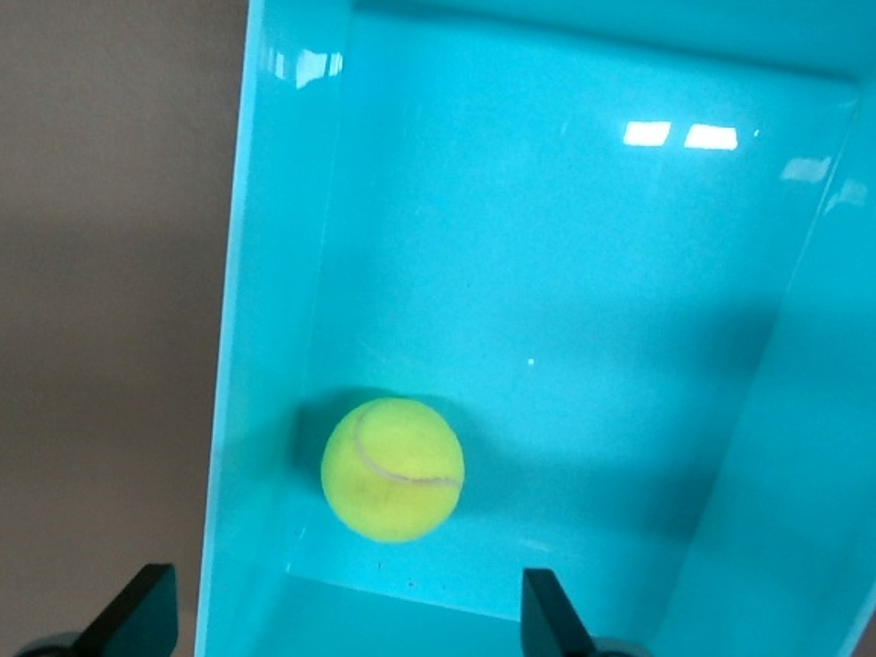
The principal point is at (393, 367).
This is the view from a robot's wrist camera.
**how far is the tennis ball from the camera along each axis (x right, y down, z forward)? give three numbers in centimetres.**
(0.0, 4.3, 24.8)

